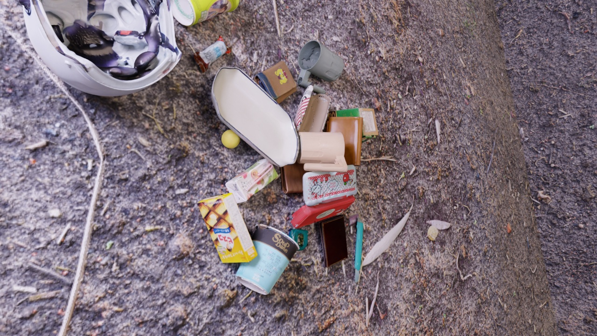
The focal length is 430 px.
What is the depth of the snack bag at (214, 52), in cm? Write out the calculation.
Opposite edges: (197, 64), (225, 44)
Real span ≈ 7.5 cm
Span in the image = √((225 - 197)² + (64 - 44)²) = 34 px
Depth = focal length × real span / span in the image = 430 × 7.5 / 34 = 94.9 cm
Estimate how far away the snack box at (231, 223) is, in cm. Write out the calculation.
Opposite edges: (213, 196), (241, 262)
Real span ≈ 14.4 cm
Span in the image = √((241 - 213)² + (262 - 196)²) = 72 px
Depth = focal length × real span / span in the image = 430 × 14.4 / 72 = 86.0 cm
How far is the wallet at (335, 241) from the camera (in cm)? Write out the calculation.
Opposite edges: (330, 218), (337, 262)
Real span ≈ 11.8 cm
Span in the image = √((337 - 330)² + (262 - 218)²) = 45 px
Depth = focal length × real span / span in the image = 430 × 11.8 / 45 = 112.8 cm
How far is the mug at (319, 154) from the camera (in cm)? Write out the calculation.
Opposite edges: (297, 160), (345, 161)
Real span ≈ 11.6 cm
Span in the image = √((345 - 297)² + (161 - 160)²) = 48 px
Depth = focal length × real span / span in the image = 430 × 11.6 / 48 = 103.9 cm
